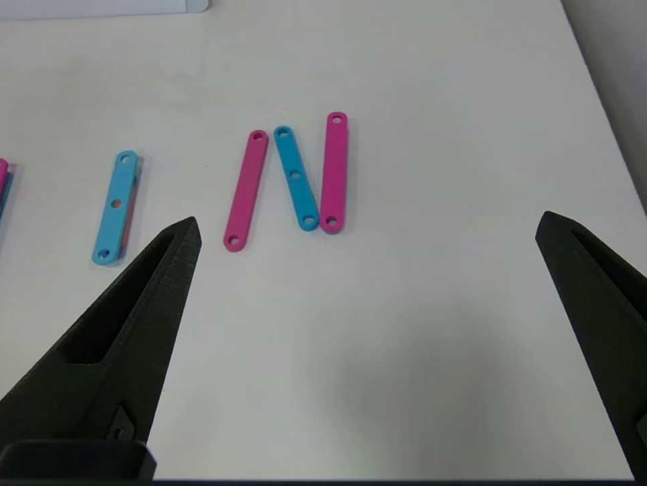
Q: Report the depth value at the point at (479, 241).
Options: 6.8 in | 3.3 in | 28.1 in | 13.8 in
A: 13.8 in
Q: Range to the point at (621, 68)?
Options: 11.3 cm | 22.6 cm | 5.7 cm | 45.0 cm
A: 45.0 cm
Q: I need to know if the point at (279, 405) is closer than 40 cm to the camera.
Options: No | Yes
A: Yes
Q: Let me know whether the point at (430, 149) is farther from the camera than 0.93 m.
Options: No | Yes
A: No
